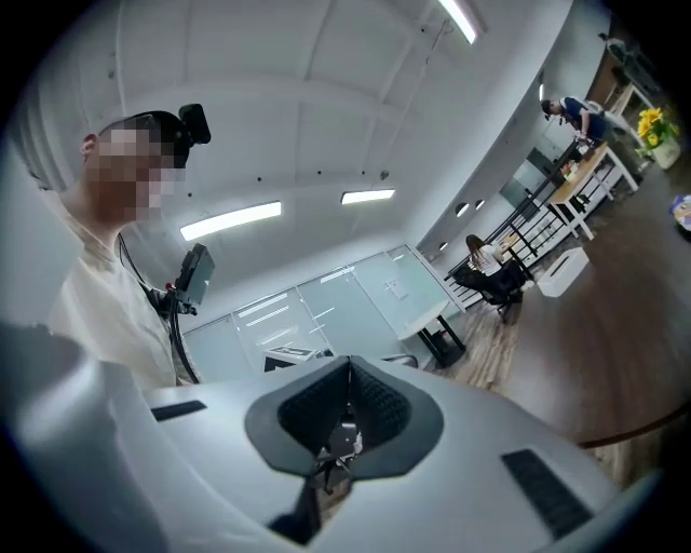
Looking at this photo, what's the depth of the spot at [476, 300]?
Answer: 3.50 m.
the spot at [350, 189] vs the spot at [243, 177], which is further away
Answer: The spot at [350, 189].
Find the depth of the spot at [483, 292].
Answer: 1.94 m.
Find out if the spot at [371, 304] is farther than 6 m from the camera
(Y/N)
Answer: N.
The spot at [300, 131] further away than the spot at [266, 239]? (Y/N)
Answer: N.
